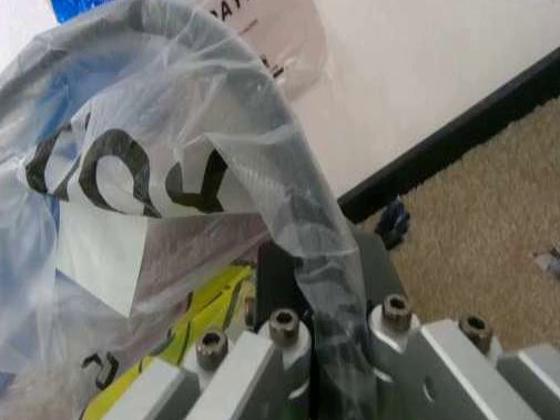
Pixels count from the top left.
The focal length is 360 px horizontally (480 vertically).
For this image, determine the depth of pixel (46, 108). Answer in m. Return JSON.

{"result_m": 0.146}

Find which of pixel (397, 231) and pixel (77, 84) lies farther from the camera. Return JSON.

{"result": "pixel (397, 231)"}

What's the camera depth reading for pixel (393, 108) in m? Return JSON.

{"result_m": 0.449}

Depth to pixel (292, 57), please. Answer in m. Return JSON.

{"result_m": 0.400}

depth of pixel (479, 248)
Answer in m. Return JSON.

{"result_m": 0.436}

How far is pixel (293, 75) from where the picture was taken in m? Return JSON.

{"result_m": 0.412}

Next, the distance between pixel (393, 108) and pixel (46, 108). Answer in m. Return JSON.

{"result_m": 0.389}

